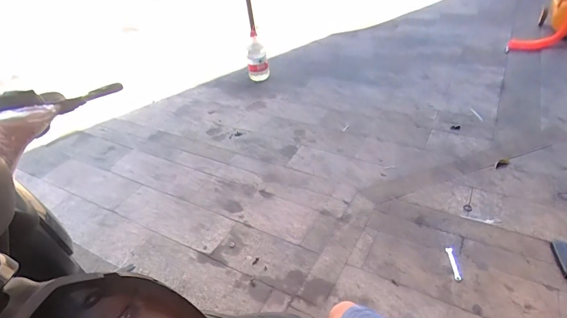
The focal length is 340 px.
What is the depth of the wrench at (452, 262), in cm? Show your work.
Edge pixels: (448, 247), (458, 281)
True size parallel to the image plane ≈ 12.9 cm
Size in the image = sqrt((458 - 448)^2 + (281 - 247)^2) = 35 px
Depth = focal length * true size / size in the image = 340 * 12.9 / 35 = 125.3 cm
